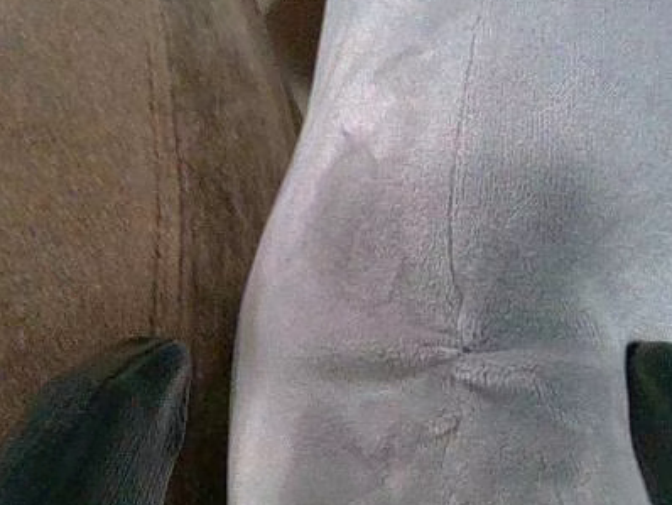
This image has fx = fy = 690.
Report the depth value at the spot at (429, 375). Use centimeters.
11.0
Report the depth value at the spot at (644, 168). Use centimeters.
12.1
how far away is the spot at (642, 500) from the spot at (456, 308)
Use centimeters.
4.0
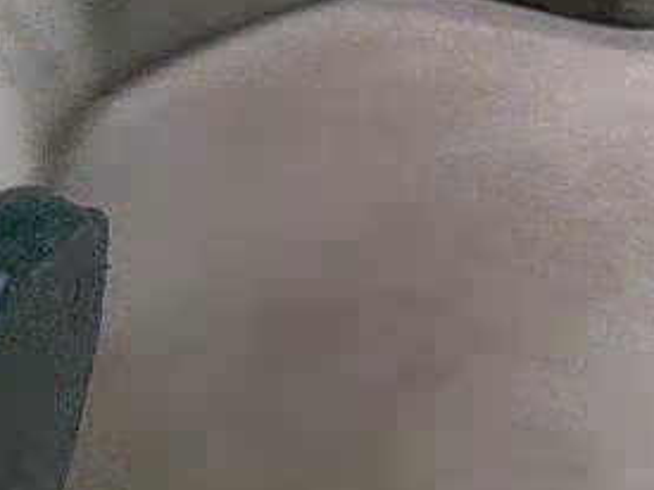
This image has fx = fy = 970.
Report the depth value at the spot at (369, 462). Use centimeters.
51.2
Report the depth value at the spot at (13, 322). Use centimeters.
7.4
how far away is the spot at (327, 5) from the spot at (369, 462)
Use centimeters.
45.1
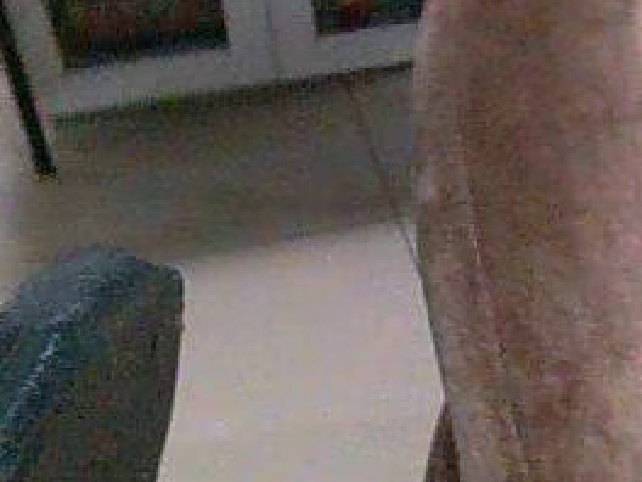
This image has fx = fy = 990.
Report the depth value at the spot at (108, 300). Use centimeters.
8.6
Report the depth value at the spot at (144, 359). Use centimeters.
9.3
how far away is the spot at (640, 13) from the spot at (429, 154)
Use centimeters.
9.9
